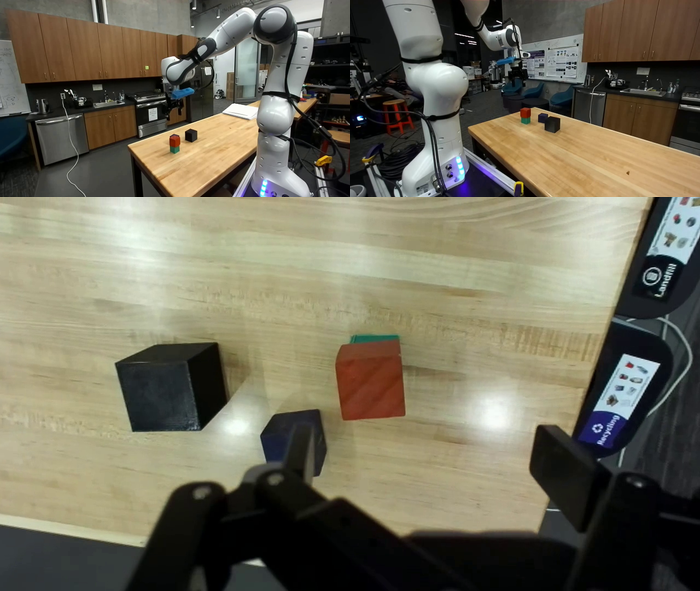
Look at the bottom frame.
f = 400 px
Q: Determine the distance from the larger black block at 159,397 to the orange block at 371,382.
A: about 19.1 cm
Q: Between the spot at 110,329 and the spot at 582,220, how far is it?
A: about 44.9 cm
Q: What distance is the larger black block at 159,397 from the camera at?
A: about 35.0 cm
Q: Find the real distance, not the image one, between the spot at 343,265 and the spot at 378,253.
A: about 3.2 cm
